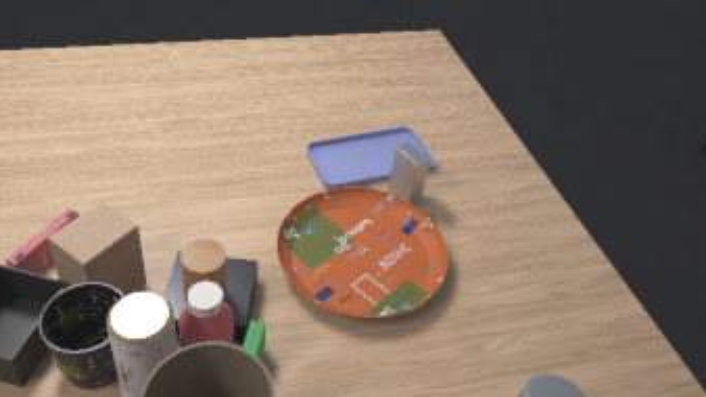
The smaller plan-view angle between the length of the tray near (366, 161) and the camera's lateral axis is 22 degrees.
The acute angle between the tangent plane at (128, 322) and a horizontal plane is 1 degree.
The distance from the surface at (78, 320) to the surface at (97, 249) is 75 mm.
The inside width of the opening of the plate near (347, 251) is 198 mm.
